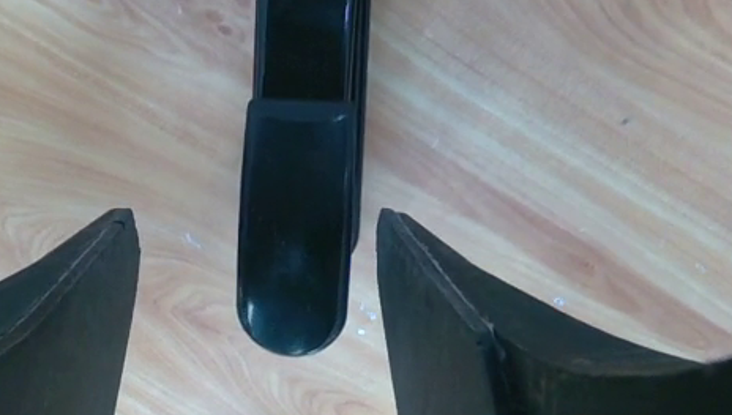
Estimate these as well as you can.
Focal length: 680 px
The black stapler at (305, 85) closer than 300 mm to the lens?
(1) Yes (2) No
1
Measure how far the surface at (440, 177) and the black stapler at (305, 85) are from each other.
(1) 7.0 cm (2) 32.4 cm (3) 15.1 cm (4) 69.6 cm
1
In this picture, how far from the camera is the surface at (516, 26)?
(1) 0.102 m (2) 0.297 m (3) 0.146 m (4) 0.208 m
4
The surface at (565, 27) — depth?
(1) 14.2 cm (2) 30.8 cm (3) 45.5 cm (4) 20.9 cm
4
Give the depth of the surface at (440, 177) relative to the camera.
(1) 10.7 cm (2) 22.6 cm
2
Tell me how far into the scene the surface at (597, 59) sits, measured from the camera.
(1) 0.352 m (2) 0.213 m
2
